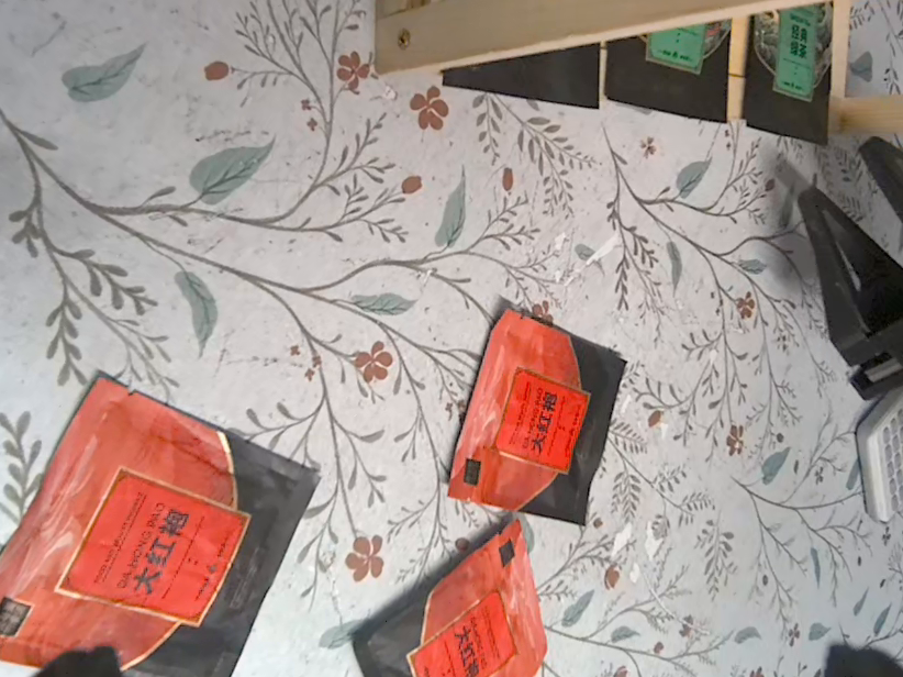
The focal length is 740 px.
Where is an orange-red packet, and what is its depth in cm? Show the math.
Location: (137, 563)
Opposite edges: (29, 507), (257, 610)
Size in pixels = √((257 - 29)² + (610 - 507)²) = 250 px
True size ≈ 8.4 cm
Distance from the camera = focal length · true size / size in pixels = 740 · 8.4 / 250 = 24.9 cm
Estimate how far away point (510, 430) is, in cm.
32.9
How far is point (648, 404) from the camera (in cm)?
39.2
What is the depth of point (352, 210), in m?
0.277
